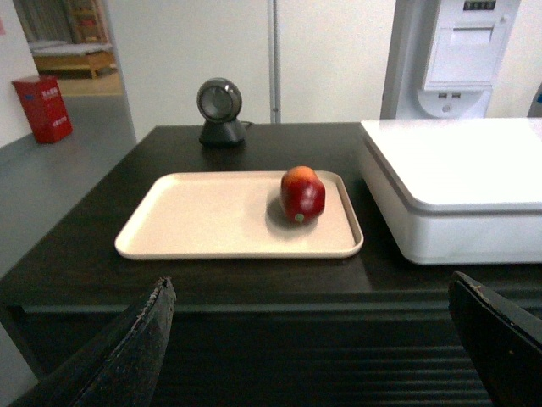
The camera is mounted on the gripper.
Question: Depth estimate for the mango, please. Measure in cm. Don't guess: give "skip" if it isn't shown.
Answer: 42.6 centimetres

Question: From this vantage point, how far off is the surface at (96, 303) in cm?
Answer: 35.9 centimetres

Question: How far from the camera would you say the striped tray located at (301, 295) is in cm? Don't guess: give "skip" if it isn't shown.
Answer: skip

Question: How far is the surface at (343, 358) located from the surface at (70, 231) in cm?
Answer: 38.8 centimetres

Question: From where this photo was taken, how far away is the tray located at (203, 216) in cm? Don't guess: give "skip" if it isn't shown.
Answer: 48.0 centimetres

